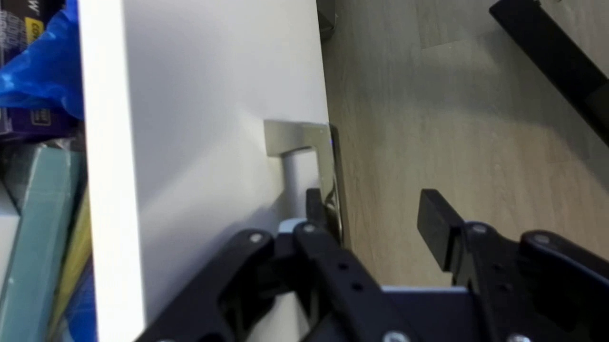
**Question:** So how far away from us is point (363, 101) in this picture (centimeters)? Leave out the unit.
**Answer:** 97.9

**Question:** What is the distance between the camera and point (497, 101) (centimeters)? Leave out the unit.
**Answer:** 84.7

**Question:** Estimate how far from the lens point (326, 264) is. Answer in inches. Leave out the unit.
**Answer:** 3.8

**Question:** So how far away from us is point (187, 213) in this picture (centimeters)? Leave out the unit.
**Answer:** 11.7

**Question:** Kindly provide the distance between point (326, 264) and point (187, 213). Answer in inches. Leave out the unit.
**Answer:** 2.0

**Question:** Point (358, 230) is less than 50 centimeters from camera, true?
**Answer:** no

